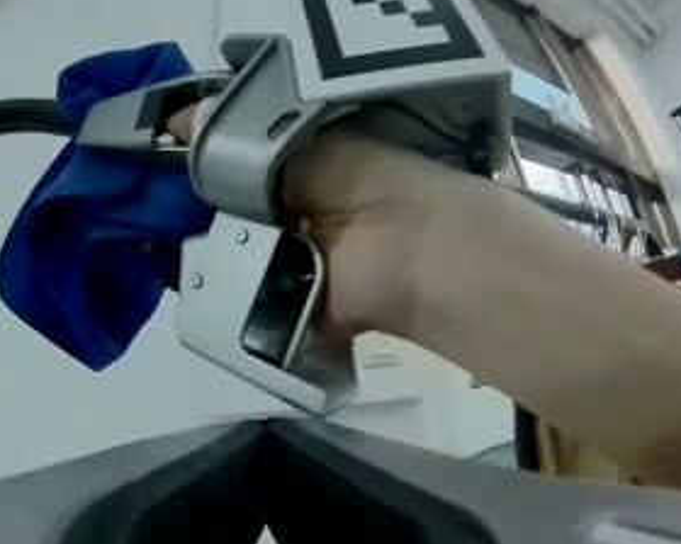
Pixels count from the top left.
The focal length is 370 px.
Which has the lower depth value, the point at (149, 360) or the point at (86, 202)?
point at (86, 202)

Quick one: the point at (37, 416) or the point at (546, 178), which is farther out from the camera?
point at (546, 178)

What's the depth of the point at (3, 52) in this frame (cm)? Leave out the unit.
52.8

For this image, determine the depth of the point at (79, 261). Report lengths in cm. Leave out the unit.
14.4

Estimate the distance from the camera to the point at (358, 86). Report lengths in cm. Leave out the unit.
11.0

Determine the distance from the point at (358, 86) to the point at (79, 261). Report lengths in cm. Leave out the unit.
14.4

